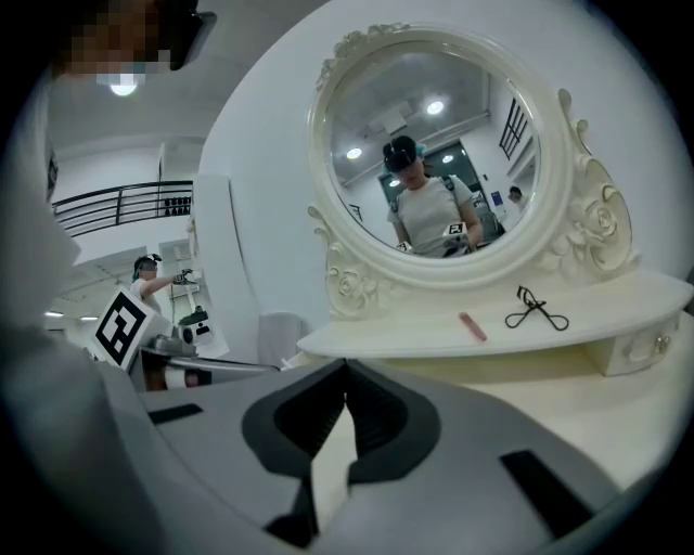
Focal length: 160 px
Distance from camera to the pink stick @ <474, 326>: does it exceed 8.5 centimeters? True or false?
true
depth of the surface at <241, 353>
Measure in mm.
around 797 millimeters
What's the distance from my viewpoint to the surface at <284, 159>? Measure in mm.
around 518 millimeters
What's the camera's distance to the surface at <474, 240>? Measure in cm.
around 24.7 centimeters
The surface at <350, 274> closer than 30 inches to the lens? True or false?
true
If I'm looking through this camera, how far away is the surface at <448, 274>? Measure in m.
around 0.251 meters
